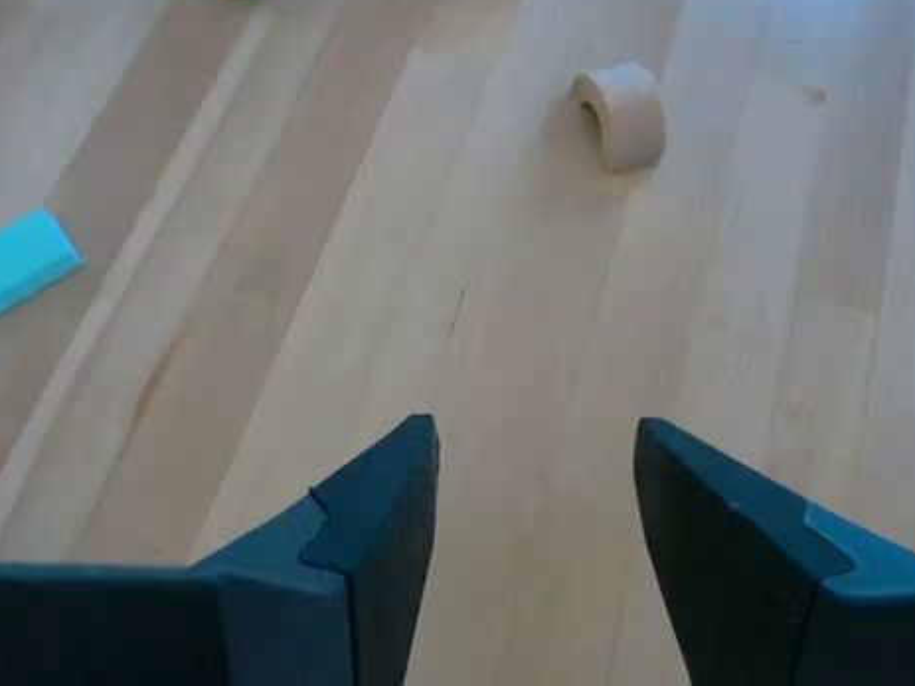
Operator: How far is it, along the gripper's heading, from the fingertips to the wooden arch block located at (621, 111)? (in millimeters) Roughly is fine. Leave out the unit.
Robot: 255
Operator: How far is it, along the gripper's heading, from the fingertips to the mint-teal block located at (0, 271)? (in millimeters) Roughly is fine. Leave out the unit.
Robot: 192
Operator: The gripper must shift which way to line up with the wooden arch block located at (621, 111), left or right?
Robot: right
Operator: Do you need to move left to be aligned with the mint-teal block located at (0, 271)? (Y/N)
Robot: Y
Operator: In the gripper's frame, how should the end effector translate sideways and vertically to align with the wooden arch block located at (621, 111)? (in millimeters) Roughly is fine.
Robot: right by 65, then up by 53
